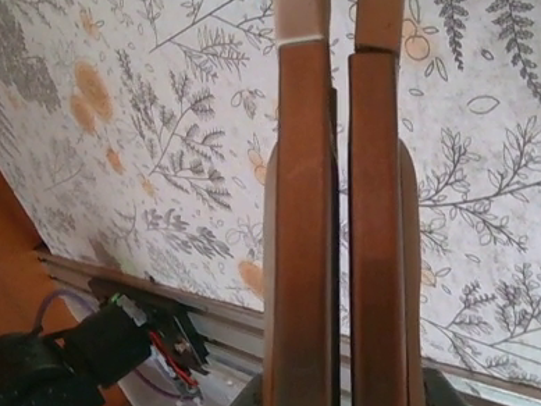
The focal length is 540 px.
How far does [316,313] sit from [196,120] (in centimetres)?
22.1

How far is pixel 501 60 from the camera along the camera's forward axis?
144 mm

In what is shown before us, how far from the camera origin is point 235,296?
36.4 centimetres

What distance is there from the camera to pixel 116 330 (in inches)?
19.12

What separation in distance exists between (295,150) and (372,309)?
25 millimetres

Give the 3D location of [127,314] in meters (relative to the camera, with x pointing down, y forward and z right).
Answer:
(0.100, 0.496, -0.126)

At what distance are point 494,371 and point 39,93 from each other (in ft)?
1.26

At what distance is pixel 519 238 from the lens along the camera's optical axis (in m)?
0.17

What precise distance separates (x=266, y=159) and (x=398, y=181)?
180 millimetres

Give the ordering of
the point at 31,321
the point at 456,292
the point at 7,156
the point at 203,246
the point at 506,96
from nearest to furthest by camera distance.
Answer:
the point at 506,96
the point at 456,292
the point at 203,246
the point at 7,156
the point at 31,321

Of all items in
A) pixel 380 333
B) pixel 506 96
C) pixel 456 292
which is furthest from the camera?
pixel 456 292

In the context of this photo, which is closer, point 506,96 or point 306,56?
point 306,56

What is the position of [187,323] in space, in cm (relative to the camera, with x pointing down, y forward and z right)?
(9.7, 44.4, -6.6)

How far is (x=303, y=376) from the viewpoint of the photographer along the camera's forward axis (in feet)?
0.24

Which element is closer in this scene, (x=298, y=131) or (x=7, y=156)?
(x=298, y=131)

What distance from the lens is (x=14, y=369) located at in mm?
430

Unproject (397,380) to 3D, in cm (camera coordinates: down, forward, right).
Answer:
(2.4, 7.1, 1.7)

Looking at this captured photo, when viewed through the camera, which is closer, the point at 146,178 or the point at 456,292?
the point at 456,292

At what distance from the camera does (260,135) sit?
9.76 inches

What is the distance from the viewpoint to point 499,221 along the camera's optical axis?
17.2cm

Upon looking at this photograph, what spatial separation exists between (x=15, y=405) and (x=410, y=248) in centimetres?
43.2

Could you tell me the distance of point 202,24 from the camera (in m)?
0.24
